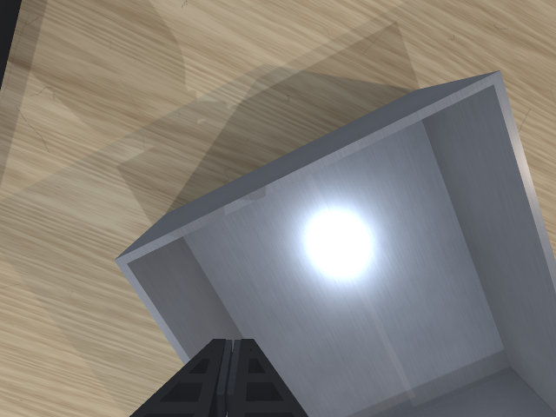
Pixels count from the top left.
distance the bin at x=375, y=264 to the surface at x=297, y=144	114mm
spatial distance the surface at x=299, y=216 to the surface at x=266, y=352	122mm
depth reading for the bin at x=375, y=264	264mm
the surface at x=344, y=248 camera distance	260mm
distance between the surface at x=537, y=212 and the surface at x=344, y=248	125mm
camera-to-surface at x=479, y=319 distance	280mm
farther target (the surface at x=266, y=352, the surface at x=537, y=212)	the surface at x=266, y=352
